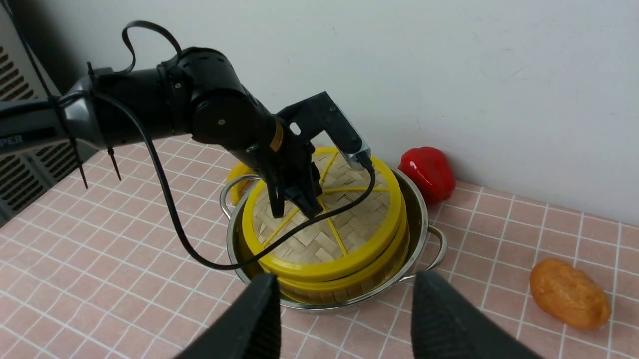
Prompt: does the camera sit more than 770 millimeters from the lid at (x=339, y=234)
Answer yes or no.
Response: no

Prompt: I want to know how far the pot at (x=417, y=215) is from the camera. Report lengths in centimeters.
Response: about 62.3 centimeters

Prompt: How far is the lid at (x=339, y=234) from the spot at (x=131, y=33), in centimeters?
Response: about 66.4 centimeters

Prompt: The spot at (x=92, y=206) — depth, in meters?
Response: about 0.822 meters

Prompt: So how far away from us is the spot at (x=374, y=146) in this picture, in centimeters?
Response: about 79.7 centimeters

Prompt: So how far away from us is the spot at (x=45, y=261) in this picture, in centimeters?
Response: about 74.5 centimeters

